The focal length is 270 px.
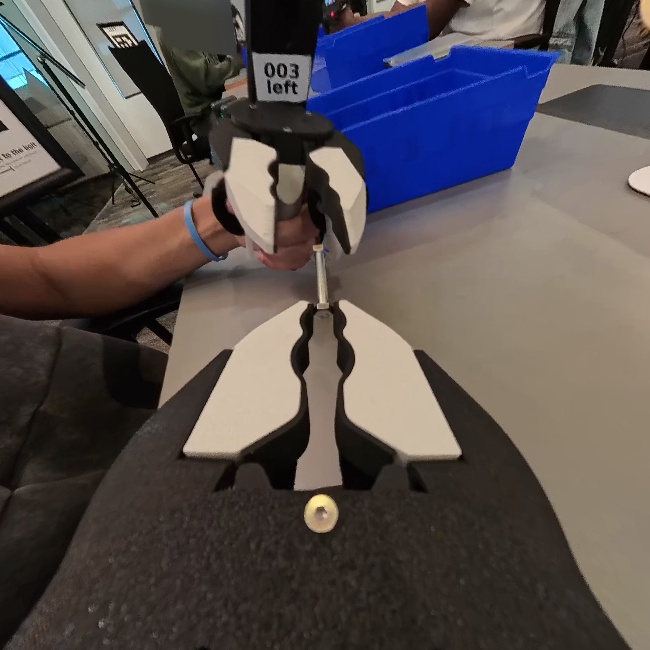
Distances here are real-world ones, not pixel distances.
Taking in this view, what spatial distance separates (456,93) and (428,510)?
354 millimetres

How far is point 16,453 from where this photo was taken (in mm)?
201

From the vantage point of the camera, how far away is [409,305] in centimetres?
24.4

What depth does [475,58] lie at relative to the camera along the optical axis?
363 millimetres

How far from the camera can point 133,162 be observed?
400.2 centimetres

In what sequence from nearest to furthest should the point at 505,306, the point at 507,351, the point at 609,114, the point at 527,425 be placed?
the point at 527,425
the point at 507,351
the point at 505,306
the point at 609,114

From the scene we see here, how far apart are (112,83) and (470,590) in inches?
223.97

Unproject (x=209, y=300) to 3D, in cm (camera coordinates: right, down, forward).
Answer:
(-13.7, -2.9, 32.2)

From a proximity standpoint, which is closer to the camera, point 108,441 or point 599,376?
point 599,376

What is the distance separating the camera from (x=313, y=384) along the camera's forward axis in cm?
21.5

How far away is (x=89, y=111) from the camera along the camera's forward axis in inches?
139.29

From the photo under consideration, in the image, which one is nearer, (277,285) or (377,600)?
(377,600)

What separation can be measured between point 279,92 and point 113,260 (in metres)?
0.258

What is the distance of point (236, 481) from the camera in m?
0.058

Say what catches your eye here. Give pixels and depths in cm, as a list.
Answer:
- nut (317,248): 15.3 cm
- silver bolt (320,278): 14.8 cm
- grey table (492,316): 21.6 cm

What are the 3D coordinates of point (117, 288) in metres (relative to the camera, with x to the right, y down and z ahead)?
(-0.250, -0.044, 0.329)

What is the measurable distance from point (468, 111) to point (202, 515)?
15.08 inches

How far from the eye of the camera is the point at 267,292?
1.002ft
